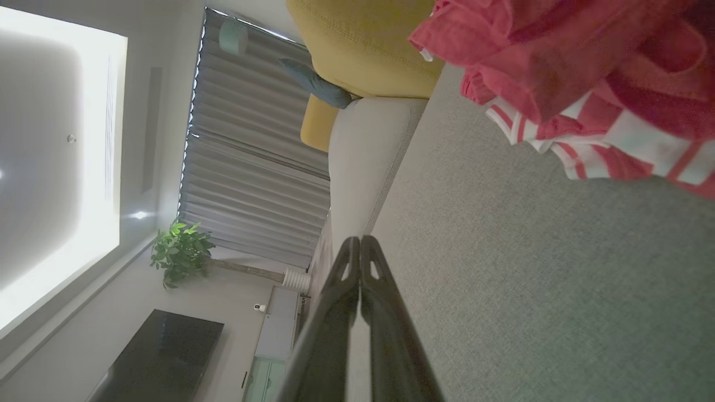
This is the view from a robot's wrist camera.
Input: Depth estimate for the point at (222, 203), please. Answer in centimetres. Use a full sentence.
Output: From the lens, the point at (222, 203) is about 400.7 centimetres away.
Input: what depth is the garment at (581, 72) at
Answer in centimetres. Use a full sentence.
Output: The camera is separated from the garment at (581, 72) by 10.0 centimetres.
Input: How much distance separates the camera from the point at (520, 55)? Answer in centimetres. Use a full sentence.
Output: From where the picture was taken, the point at (520, 55) is about 10.3 centimetres away.
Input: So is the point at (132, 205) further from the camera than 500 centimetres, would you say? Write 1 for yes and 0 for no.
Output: 0
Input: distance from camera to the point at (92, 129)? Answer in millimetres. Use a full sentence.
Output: The range from the camera to the point at (92, 129) is 2335 millimetres.
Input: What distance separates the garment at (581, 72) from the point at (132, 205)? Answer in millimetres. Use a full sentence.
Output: The point at (132, 205) lies at a distance from the garment at (581, 72) of about 4413 millimetres.
